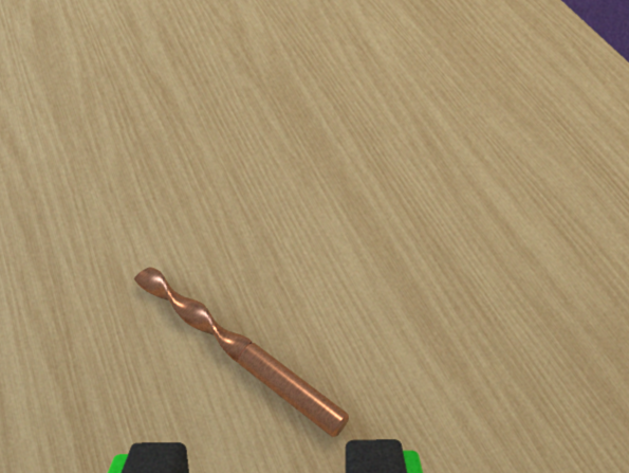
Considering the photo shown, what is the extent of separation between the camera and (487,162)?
1.023 feet

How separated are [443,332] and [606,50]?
0.202m

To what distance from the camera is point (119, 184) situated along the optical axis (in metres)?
0.315

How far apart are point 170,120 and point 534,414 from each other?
0.233 m

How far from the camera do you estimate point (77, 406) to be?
0.256 meters

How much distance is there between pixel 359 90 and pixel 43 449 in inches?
9.25

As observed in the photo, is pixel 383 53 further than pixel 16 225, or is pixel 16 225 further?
pixel 383 53

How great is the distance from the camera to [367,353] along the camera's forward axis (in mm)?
262

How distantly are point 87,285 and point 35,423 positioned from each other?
0.064m

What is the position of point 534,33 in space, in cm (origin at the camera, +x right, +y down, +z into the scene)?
(12.9, -11.9, 35.8)

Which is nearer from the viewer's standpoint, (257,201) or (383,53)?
(257,201)

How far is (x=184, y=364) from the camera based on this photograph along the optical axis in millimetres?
263

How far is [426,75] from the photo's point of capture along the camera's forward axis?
0.345 meters

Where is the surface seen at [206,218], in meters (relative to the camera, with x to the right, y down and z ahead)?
(-0.053, -0.009, 0.302)

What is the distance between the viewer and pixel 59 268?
0.291m

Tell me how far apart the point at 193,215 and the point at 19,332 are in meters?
0.095

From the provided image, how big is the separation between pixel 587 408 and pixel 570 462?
2.3cm

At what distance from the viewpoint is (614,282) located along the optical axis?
27.5cm

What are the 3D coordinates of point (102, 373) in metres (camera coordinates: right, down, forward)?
(-0.092, 0.059, 0.263)

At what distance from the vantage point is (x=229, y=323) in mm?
272
